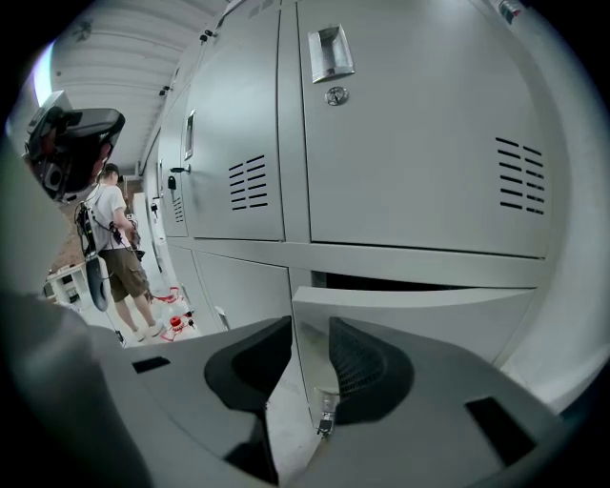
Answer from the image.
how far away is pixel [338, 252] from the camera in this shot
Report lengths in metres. 0.138 metres
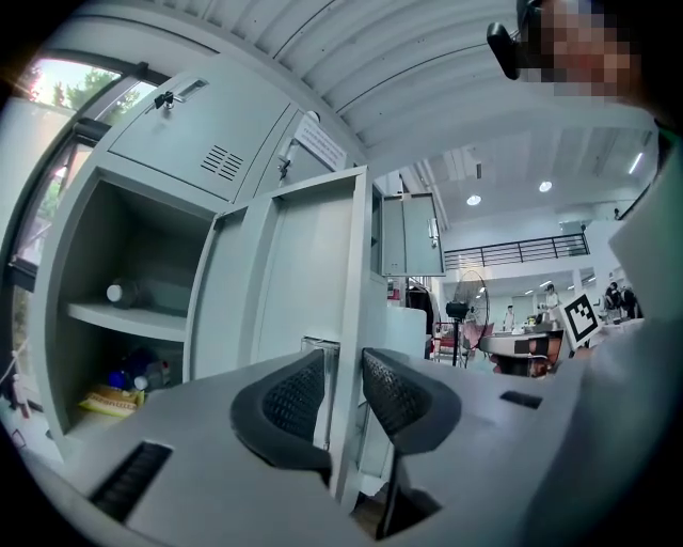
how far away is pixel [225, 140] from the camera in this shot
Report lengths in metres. 0.226 metres
